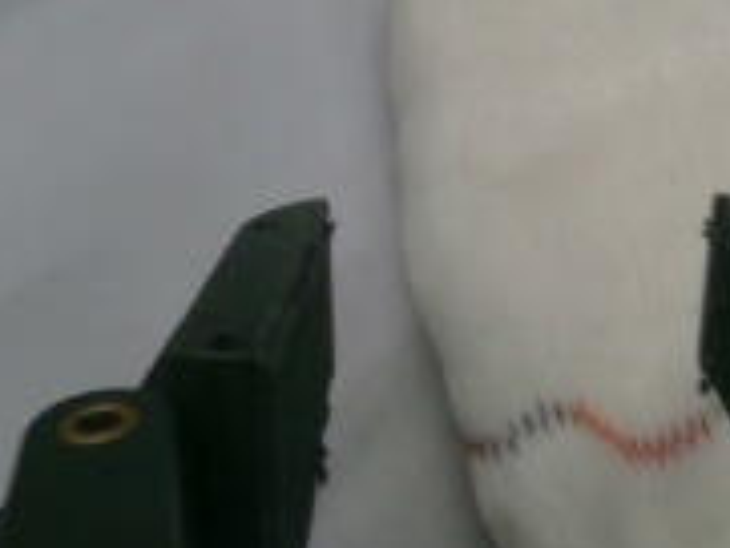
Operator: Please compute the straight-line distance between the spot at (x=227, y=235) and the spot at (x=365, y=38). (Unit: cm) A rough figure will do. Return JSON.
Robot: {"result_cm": 5}
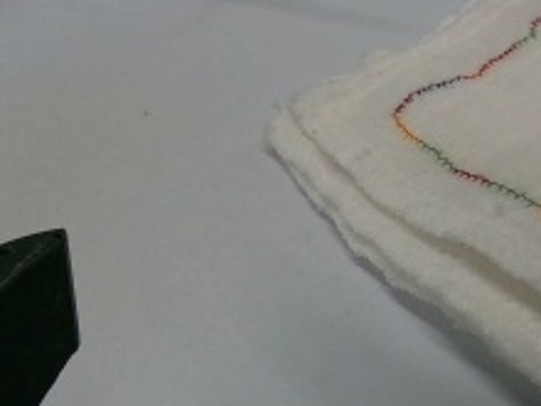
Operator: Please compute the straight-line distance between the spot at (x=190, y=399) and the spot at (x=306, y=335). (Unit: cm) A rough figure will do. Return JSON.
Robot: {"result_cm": 4}
